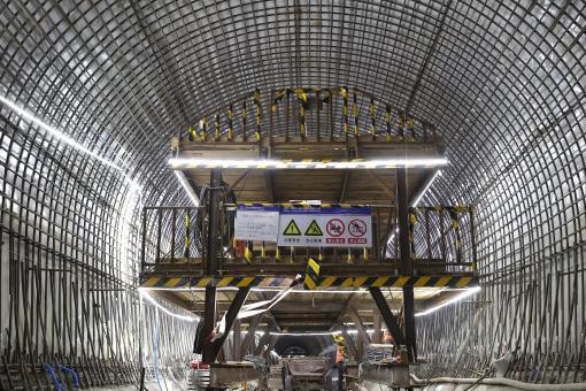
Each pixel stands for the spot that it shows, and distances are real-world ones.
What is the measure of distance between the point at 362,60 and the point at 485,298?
22.7 ft

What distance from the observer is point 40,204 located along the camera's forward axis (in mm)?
10670

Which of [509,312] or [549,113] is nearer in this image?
[549,113]

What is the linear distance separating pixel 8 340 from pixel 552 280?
919 cm

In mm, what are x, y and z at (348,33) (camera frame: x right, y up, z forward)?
(1397, 4011, 15164)

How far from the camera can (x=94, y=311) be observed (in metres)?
12.8

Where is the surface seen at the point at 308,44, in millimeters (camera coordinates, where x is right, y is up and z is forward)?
(407, 3882, 15694)

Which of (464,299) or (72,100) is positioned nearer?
(72,100)

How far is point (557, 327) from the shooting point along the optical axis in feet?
33.9

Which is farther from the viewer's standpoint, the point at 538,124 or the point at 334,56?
the point at 334,56

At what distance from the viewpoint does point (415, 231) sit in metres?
21.8

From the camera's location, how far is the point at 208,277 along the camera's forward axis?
1140 cm

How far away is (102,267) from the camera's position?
13.8 metres

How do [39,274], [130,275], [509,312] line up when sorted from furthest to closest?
1. [130,275]
2. [509,312]
3. [39,274]

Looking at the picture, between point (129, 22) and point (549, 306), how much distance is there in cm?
929

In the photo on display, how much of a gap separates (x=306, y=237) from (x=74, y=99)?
196 inches

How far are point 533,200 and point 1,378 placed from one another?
999cm

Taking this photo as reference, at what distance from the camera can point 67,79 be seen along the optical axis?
10629mm

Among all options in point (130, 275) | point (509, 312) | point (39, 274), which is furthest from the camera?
point (130, 275)

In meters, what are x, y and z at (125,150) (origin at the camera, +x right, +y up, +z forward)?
(-3.88, 1.04, 14.12)

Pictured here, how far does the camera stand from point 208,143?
12041 millimetres

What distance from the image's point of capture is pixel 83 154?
12.3 metres

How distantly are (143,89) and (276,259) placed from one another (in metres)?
4.85
